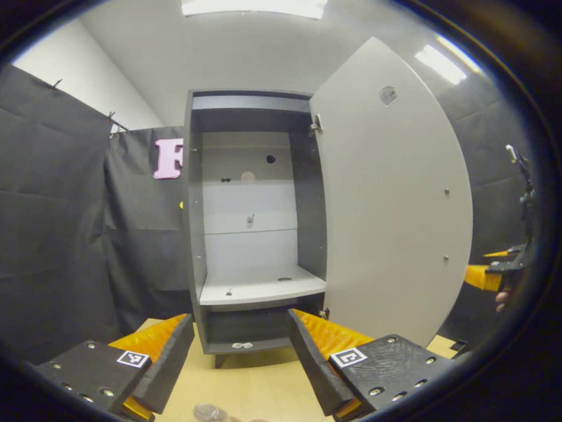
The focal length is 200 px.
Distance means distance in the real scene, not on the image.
The distance separating pixel (314,170) and pixel (278,174) is roughly 210mm.
Relative to the camera, pixel (162,106) is deeper than pixel (312,213) by 1524mm.
Taking depth into account, pixel (162,106) and pixel (169,124) are 520mm apart.
From the lens, pixel (314,170) is about 601mm away.
Pixel (278,174) sits 777mm from the camera.
From the viewpoint of this photo, pixel (180,158) is 1083mm away.
